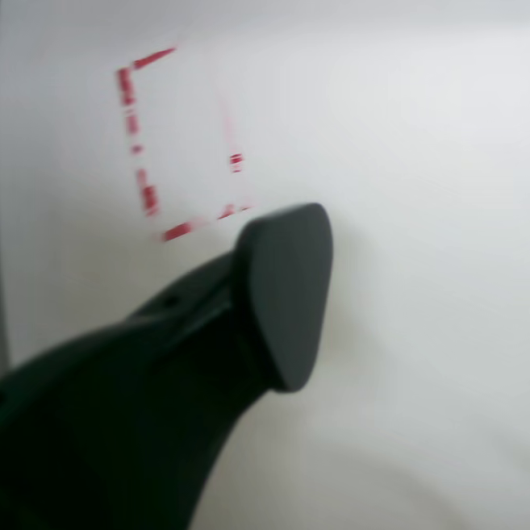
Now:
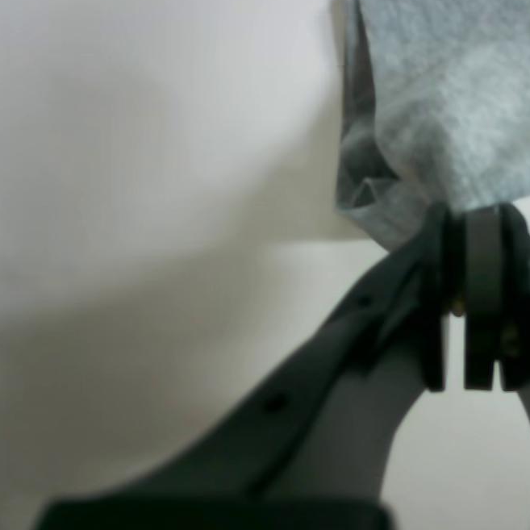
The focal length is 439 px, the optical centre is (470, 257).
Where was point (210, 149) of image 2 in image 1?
hidden
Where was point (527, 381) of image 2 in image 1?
on the gripper
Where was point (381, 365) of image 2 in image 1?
on the gripper
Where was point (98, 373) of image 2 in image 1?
out of view
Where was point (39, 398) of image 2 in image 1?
out of view
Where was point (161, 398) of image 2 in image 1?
out of view
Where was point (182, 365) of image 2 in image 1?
out of view
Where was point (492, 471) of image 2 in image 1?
out of view
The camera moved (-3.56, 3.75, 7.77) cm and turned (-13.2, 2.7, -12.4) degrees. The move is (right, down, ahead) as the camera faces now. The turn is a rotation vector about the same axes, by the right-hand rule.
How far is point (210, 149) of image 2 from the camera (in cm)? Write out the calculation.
Same point in image 1: hidden, so can't triangulate
Depth by eye ≈ 22.0 cm
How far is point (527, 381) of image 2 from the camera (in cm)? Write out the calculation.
Same point in image 1: it moves with the camera, so can't triangulate
Depth by eye ≈ 9.7 cm
